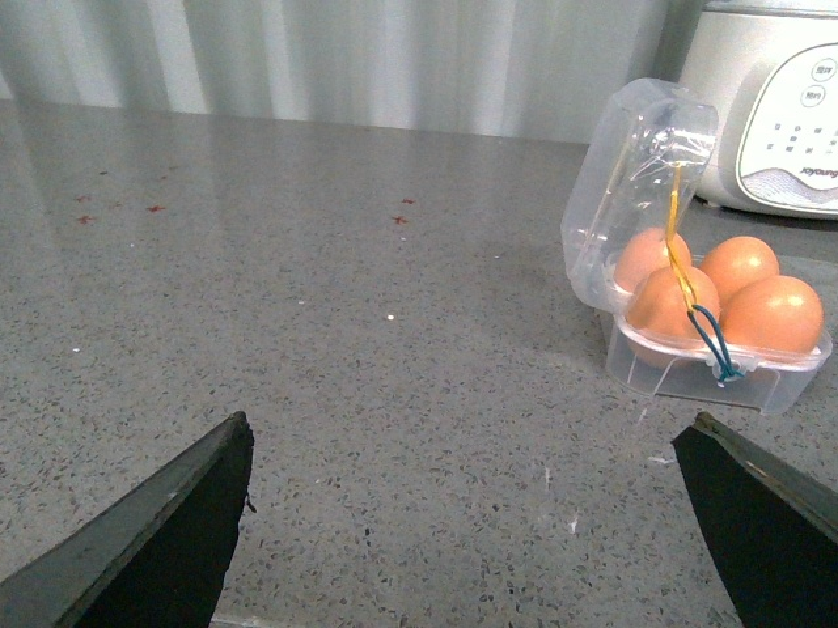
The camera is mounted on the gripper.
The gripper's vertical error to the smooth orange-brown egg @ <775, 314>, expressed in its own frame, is 0.05 metres down.
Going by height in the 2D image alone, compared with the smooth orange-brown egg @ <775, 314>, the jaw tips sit lower.
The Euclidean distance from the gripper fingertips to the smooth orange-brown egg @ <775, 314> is 0.21 metres.
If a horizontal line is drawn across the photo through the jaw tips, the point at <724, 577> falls below it.
